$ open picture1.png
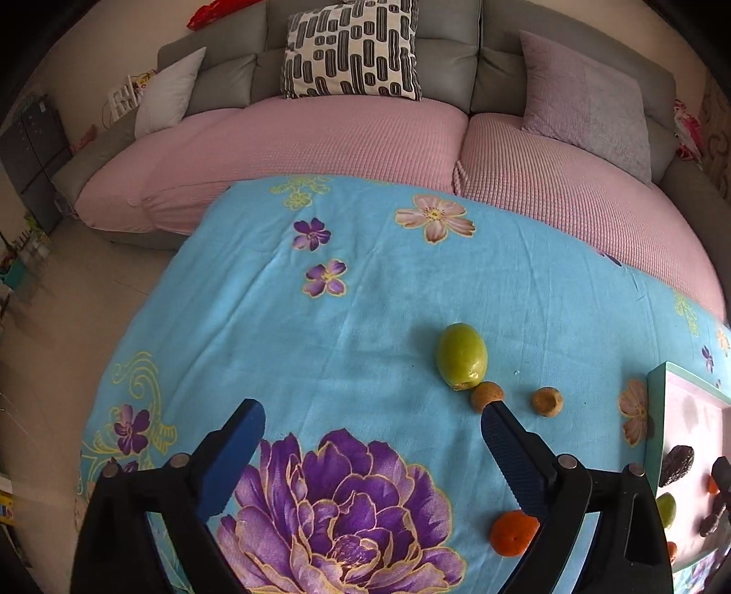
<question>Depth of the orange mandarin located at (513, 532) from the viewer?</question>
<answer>12.6 cm</answer>
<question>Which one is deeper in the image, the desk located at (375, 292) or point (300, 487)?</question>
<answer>The desk located at (375, 292)</answer>
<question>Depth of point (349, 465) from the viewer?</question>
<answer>17.4 cm</answer>
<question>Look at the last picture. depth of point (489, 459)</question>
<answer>17.3 cm</answer>
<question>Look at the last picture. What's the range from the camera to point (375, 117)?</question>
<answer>46.8 cm</answer>
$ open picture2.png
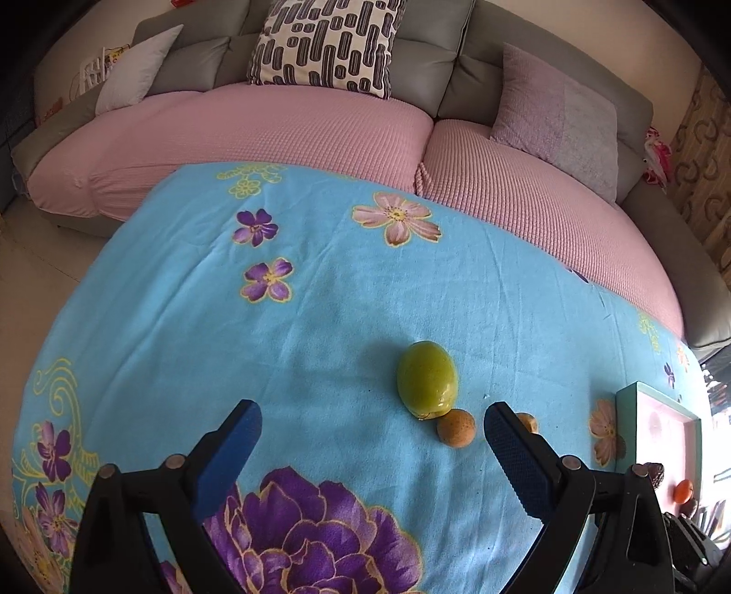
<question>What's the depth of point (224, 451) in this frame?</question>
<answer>7.5 cm</answer>
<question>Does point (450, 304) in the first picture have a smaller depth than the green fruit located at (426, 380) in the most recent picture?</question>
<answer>No</answer>
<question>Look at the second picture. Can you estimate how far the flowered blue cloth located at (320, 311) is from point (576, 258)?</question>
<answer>39.8 cm</answer>
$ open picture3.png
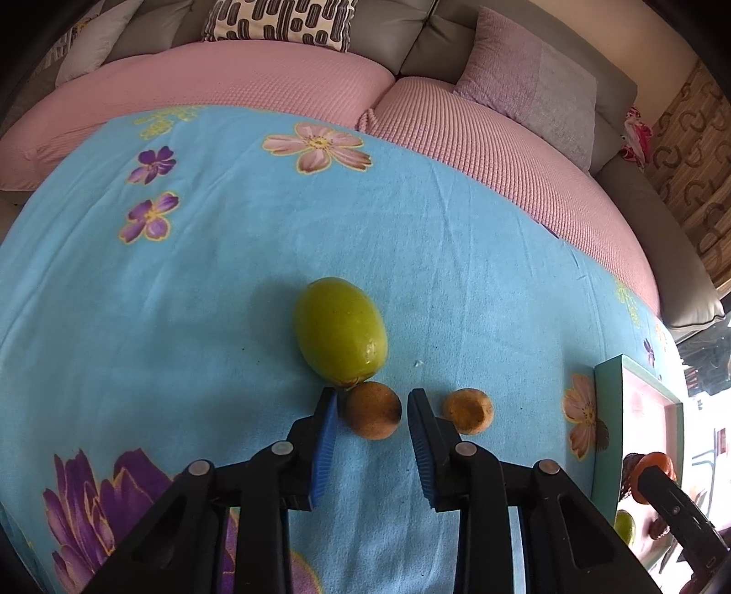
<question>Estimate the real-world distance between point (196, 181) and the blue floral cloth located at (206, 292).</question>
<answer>9.1 cm</answer>
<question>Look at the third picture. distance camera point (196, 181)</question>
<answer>14.6 cm</answer>
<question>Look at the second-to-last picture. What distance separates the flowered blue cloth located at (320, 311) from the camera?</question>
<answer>19.9 cm</answer>
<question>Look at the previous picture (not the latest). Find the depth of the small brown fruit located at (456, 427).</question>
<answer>16.1 cm</answer>
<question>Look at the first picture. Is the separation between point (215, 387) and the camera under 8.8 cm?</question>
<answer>No</answer>
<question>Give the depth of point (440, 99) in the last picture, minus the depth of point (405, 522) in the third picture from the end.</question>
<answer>23.1 cm</answer>
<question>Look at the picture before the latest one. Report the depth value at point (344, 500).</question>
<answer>13.8 cm</answer>
